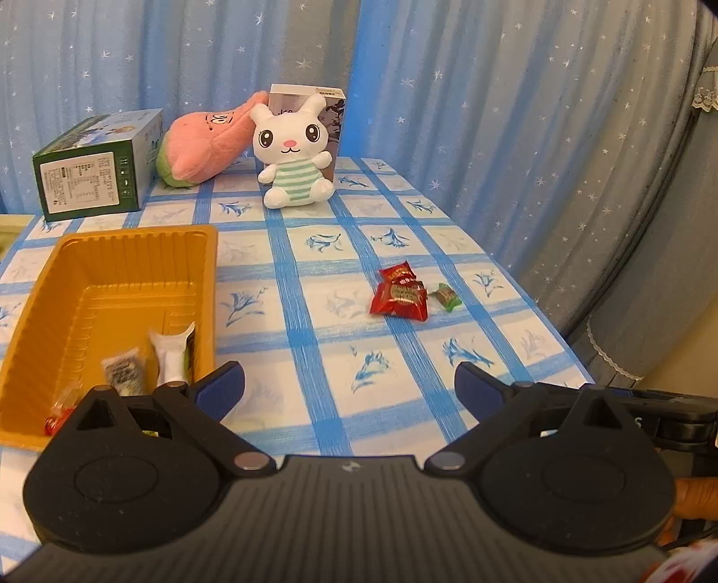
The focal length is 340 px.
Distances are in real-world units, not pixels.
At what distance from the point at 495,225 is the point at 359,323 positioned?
0.808 metres

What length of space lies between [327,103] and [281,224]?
9.14 inches

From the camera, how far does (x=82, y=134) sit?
41.3 cm

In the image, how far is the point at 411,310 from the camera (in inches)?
15.11

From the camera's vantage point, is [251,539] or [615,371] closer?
[251,539]

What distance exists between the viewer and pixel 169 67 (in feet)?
2.020

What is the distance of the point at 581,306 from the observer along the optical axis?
113.6cm

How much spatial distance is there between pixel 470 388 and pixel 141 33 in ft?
3.147

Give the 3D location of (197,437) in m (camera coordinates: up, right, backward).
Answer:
(-0.035, -0.035, -0.065)

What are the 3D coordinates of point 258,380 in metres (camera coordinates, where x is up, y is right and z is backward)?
(-0.092, -0.087, -0.300)

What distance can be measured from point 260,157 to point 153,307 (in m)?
0.302

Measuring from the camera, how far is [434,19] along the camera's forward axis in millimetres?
584

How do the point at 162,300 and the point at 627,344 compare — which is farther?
the point at 627,344

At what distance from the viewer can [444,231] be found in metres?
0.575

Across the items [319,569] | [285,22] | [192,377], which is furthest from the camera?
[285,22]

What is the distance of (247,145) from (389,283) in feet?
1.216

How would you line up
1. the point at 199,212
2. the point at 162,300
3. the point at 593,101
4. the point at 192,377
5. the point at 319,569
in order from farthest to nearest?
the point at 593,101 > the point at 199,212 > the point at 162,300 > the point at 192,377 > the point at 319,569

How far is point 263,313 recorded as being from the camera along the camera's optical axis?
1.200ft

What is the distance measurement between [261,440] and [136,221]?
40.5cm

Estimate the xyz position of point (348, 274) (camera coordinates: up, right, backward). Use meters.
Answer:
(0.012, -0.002, -0.441)

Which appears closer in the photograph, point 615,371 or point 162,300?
point 162,300

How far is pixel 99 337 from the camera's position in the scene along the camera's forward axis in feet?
0.942

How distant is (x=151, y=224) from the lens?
0.452m
